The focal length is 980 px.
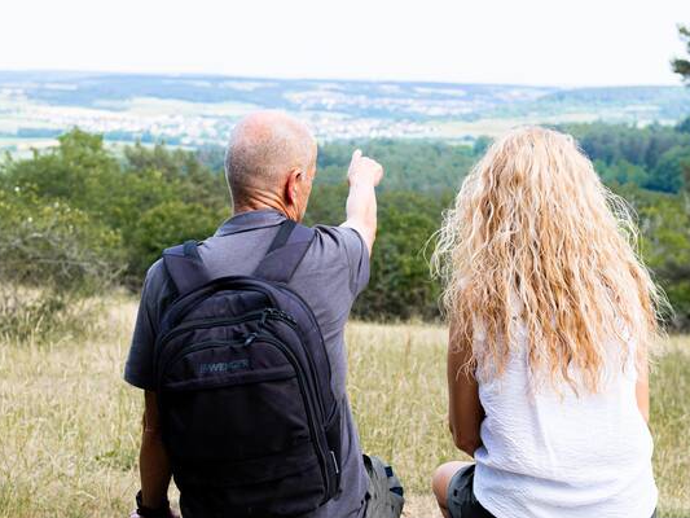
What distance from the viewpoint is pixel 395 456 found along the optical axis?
5.06 m

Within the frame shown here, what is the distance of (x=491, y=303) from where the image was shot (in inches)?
97.3

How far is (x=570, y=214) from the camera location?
8.15 feet

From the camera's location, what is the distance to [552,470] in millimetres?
2452

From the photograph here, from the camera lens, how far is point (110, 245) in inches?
755

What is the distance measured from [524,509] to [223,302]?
37.7 inches

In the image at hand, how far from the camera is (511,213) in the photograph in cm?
253

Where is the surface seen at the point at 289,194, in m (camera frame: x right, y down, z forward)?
(-0.14, -0.16, 2.43)

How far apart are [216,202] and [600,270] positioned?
147ft

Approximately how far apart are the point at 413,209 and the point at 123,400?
25.9 metres

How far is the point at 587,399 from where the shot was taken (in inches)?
96.6

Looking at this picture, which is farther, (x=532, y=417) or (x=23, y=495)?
(x=23, y=495)

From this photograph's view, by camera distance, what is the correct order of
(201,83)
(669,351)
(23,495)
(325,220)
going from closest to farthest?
(23,495), (669,351), (325,220), (201,83)

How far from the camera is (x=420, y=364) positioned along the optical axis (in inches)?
276

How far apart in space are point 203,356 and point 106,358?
17.9 feet

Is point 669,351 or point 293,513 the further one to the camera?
point 669,351

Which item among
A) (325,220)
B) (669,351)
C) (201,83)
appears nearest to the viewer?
(669,351)

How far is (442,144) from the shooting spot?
136ft

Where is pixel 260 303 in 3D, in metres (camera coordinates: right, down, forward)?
(-0.19, 0.10, 2.21)

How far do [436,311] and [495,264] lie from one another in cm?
1875

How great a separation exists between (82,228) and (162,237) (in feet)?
36.1

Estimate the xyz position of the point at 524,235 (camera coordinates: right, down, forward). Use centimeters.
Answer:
(46, -6, 250)

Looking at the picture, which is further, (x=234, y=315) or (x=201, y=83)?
(x=201, y=83)
